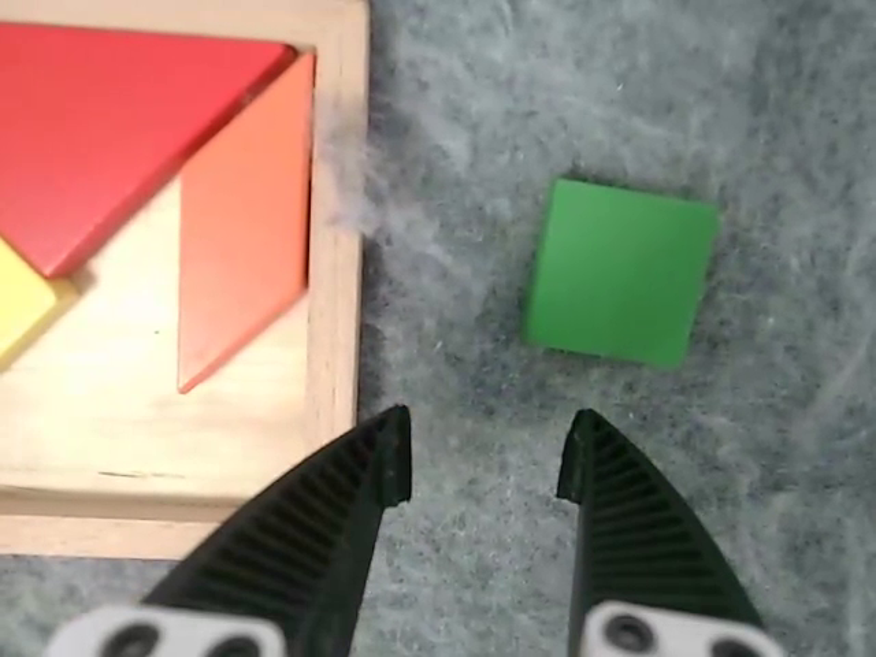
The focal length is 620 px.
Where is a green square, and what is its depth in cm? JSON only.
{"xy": [623, 271], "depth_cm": 13.9}
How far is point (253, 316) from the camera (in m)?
0.142
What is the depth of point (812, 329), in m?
0.151
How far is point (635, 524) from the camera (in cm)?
9.5
